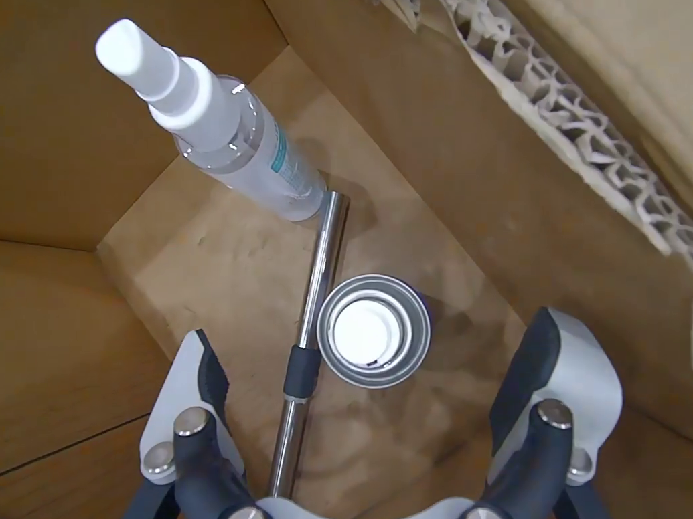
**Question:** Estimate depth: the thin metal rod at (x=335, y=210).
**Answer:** 20.4 centimeters

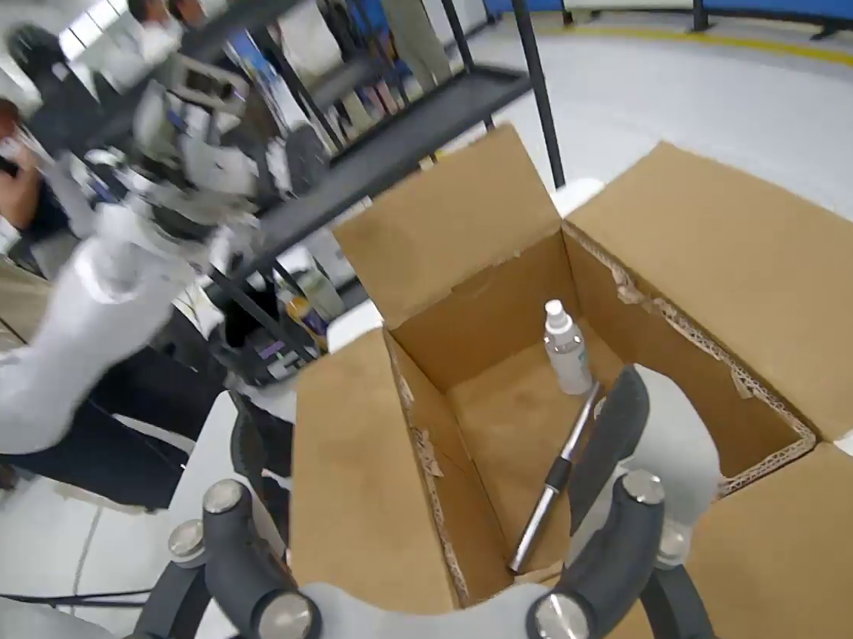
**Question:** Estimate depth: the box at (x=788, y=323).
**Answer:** 22.6 centimeters

